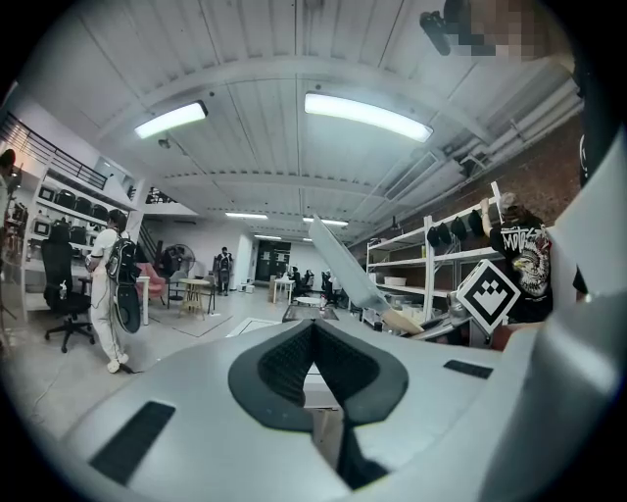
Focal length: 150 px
Between the spot at pixel 429,309 and the spot at pixel 391,191, what's the distance?
[A] 4 feet [B] 7 feet [C] 2 feet [D] 14 feet
[B] 7 feet
Depth of the spot at pixel 391,191 from the viewer?
[A] 8 feet [B] 12 feet
[A] 8 feet
Is the spot at pixel 409,195 out past 20 feet from the camera?
[A] Yes [B] No
[B] No
how far is the spot at pixel 409,195 from the spot at pixel 436,155 in real life
3 feet
Does the spot at pixel 440,182 or the spot at pixel 436,155 sit farther from the camera?
[A] the spot at pixel 436,155 [B] the spot at pixel 440,182
[B] the spot at pixel 440,182
